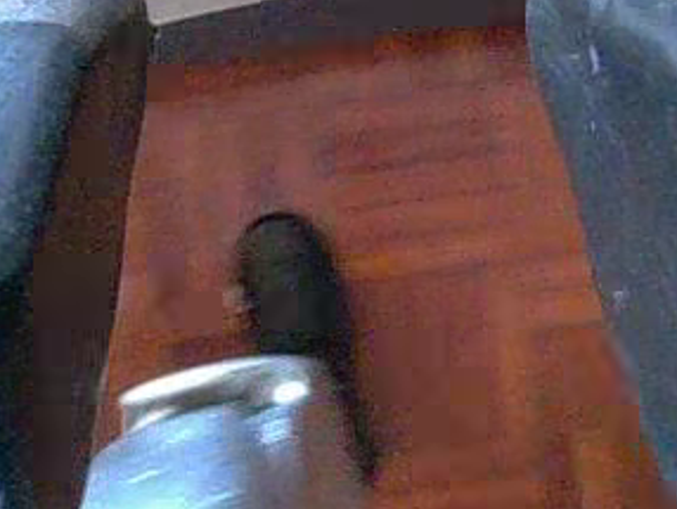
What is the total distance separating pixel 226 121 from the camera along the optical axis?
0.657m

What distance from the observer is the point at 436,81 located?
64.5 cm

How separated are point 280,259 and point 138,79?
570 mm

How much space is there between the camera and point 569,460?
2.238 ft

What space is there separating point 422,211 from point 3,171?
60.4cm

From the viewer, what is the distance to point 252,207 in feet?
2.182

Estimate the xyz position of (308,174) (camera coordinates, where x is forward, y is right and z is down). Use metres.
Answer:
(0.658, -0.021, -0.057)

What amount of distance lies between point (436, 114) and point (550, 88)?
0.562 metres

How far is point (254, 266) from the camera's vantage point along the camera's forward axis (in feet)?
2.176

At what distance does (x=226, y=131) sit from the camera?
658 millimetres

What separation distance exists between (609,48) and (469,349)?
60.5 cm

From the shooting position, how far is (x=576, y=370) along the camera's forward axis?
67.2 cm

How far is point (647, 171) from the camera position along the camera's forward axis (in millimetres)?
72

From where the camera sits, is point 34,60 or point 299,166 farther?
point 299,166

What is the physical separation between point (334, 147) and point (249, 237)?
0.086 meters

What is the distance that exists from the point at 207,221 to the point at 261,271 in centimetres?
5.2

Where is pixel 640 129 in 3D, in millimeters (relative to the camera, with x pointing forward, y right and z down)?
(73, 23, -10)

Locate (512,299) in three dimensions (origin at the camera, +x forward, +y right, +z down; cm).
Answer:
(66.2, 11.9, 2.9)

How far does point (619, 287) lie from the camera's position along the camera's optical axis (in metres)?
0.081

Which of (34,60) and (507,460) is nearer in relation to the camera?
(34,60)
